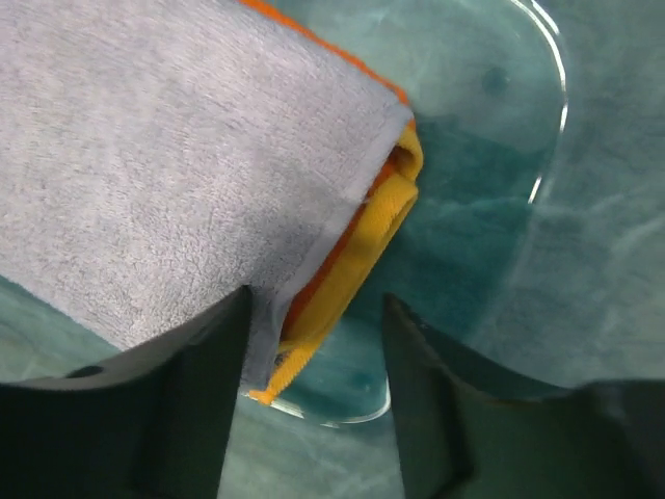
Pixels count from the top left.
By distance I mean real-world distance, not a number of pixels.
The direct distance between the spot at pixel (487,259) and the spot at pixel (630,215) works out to 4.9 cm.
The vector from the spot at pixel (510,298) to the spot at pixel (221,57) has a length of 13.2 cm.
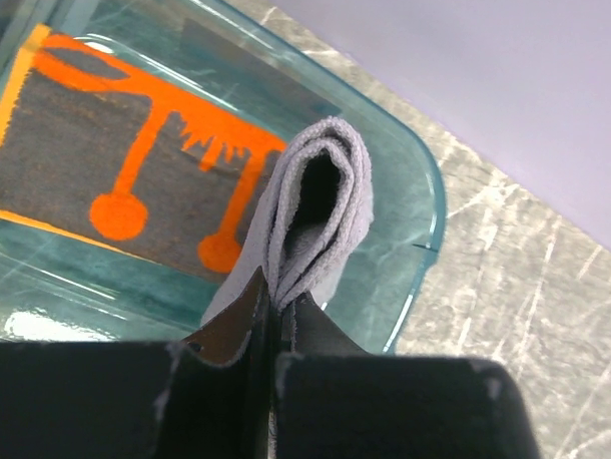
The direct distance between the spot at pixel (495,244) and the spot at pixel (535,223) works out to 6.7 cm.
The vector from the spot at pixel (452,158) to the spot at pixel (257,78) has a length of 23.2 cm.
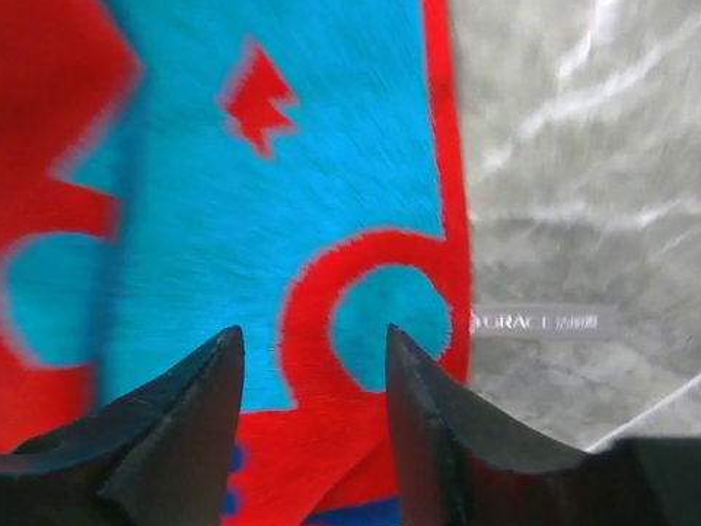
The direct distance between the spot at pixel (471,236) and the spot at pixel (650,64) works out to 7.8 cm.
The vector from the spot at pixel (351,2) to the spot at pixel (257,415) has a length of 14.5 cm.
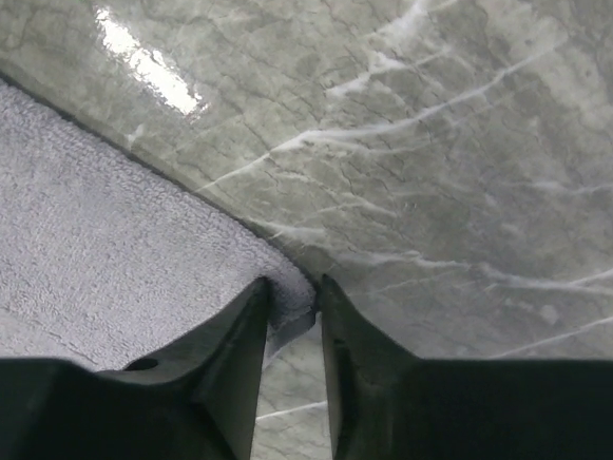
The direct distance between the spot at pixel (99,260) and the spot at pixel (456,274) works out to 12.6 cm.
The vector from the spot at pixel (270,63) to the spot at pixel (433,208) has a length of 6.7 cm.
